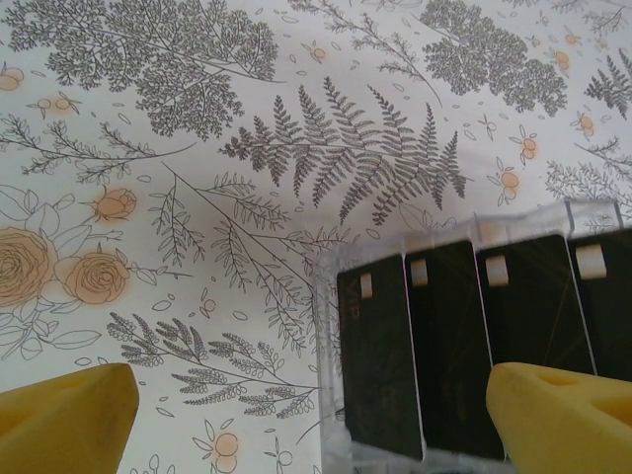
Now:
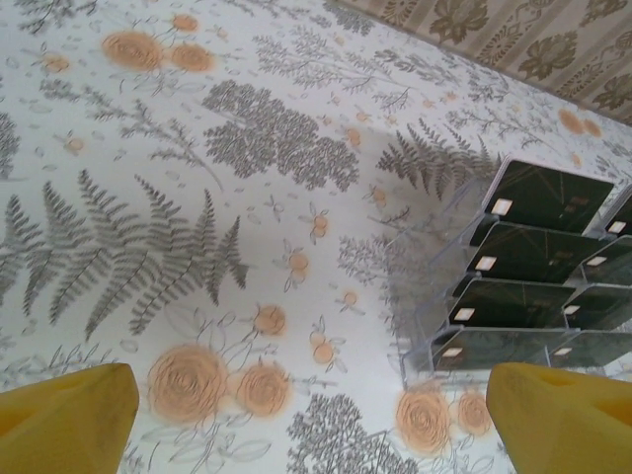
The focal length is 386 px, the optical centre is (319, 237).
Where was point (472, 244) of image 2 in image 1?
out of view
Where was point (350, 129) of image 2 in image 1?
[558, 52]
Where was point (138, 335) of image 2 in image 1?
[380, 225]
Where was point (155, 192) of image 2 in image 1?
[385, 101]
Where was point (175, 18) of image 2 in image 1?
out of view
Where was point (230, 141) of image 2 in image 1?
[446, 58]
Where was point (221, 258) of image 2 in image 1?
[443, 168]
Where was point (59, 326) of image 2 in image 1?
[320, 209]
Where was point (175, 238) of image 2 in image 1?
[404, 145]
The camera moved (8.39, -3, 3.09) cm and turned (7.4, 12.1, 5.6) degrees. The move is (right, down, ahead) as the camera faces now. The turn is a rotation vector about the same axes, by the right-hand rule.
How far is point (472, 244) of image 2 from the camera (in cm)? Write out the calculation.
Same point in image 1: out of view, so can't triangulate
Depth by eye ~ 21.9 cm
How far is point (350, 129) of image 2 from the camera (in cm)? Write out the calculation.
Same point in image 1: (558, 52)
Lens distortion: small
Corrected for the turn = (558, 52) rotated by (-7.4, -12.1, -5.6) degrees = (435, 108)
Disparity in x = 435 - 350 = 85 px
Pixels from centre = 435 - 319 = 116 px
Depth = (focal length * move right - pixels from centre * move ahead) / disparity = (386 * 8.39 - 116 * 3.09) / 85 = (3238.54 - 358.44) / 85 = 2880.1 / 85 = 33.9 cm
